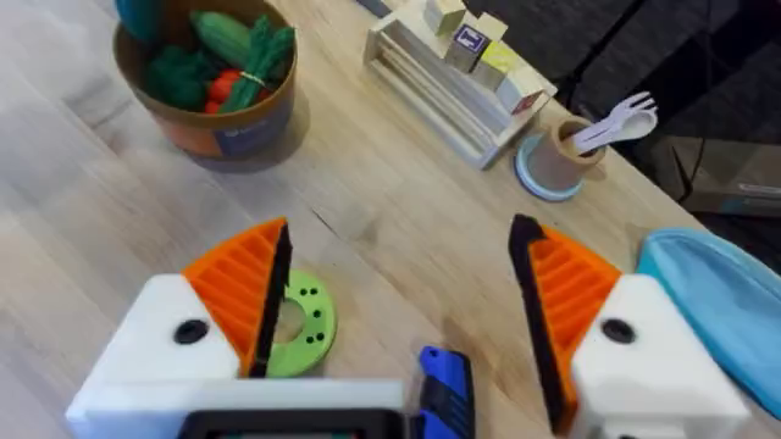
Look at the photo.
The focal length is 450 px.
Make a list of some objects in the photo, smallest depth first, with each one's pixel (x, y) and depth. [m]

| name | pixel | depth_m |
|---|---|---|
| blue utility knife | [447, 403] | 0.354 |
| green toy vegetable | [269, 50] | 0.367 |
| green ring | [316, 335] | 0.369 |
| green toy vegetable | [178, 78] | 0.380 |
| toy cucumber | [227, 37] | 0.389 |
| white plastic spoon | [638, 124] | 0.417 |
| white plastic fork | [625, 109] | 0.422 |
| blue pouch | [730, 299] | 0.423 |
| small wooden block | [519, 90] | 0.432 |
| small wooden block | [469, 44] | 0.440 |
| small wooden block | [498, 59] | 0.441 |
| wooden cup | [555, 165] | 0.449 |
| small wooden block | [488, 24] | 0.456 |
| wooden spice rack | [402, 49] | 0.478 |

